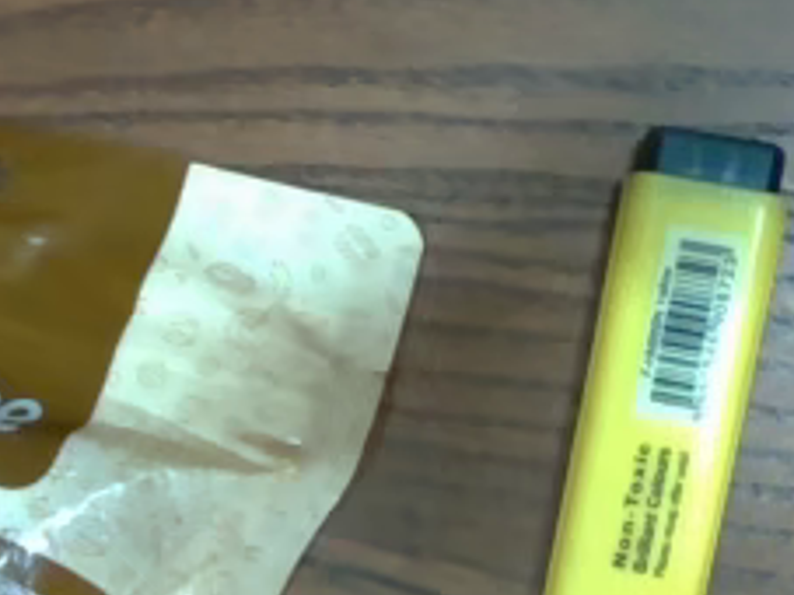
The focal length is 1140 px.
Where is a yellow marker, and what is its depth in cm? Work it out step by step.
Position in the image: (701, 197)
Endpoints: (569, 480), (720, 509)
Apparent span = √((720 - 569)² + (509 - 480)²) = 154 px
Physical span ≈ 2.4 cm
Depth = focal length · physical span / apparent span = 1140 · 2.4 / 154 = 17.8 cm
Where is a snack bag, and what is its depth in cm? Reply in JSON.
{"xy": [71, 320], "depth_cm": 19.3}
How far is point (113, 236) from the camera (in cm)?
19.7
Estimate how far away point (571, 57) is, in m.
0.191
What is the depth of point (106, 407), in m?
0.187
